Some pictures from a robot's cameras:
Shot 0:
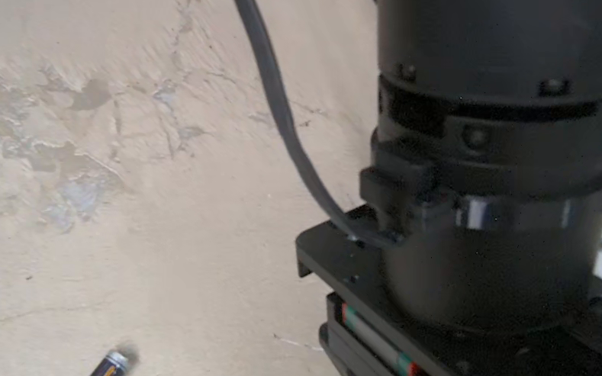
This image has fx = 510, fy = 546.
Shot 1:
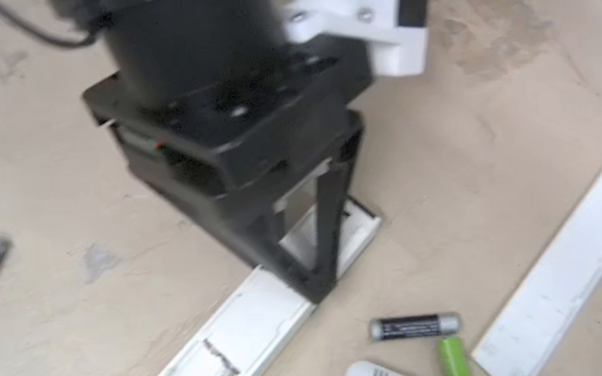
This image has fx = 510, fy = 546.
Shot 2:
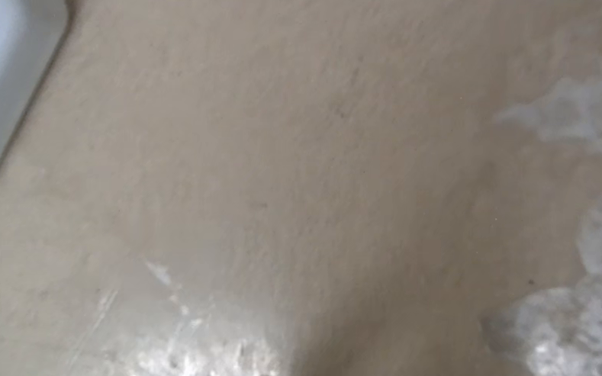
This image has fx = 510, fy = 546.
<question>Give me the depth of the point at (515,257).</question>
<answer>9 cm.</answer>
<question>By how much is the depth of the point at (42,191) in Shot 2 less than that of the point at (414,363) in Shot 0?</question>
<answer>2 cm.</answer>
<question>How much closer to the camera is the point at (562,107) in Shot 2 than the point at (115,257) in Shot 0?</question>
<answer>14 cm.</answer>
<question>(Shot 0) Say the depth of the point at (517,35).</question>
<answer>9 cm.</answer>
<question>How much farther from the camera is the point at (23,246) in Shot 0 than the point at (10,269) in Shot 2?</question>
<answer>11 cm.</answer>
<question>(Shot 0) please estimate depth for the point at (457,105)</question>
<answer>10 cm.</answer>
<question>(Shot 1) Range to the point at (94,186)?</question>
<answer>27 cm.</answer>
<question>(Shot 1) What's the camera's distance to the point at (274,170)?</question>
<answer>16 cm.</answer>
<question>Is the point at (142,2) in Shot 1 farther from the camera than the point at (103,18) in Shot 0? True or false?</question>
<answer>False.</answer>
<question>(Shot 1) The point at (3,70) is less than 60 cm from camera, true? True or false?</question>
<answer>True.</answer>
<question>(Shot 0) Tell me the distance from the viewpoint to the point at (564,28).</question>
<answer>9 cm.</answer>
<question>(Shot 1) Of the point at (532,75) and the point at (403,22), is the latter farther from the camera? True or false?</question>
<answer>False.</answer>
